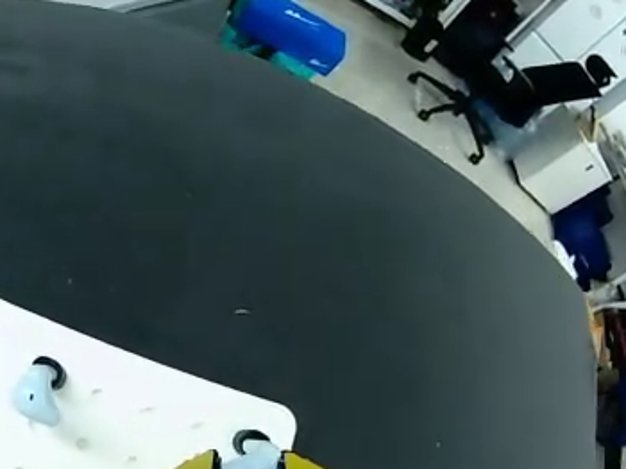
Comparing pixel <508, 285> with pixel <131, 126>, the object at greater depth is pixel <508, 285>.
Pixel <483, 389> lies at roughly 21.8 centimetres from the camera.
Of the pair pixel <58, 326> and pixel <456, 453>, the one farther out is pixel <456, 453>.
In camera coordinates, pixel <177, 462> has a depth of 11.3 centimetres.
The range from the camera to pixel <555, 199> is 227.0 centimetres.
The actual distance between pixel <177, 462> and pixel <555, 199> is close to 281.4 centimetres.
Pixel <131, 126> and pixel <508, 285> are 29.6 centimetres apart.
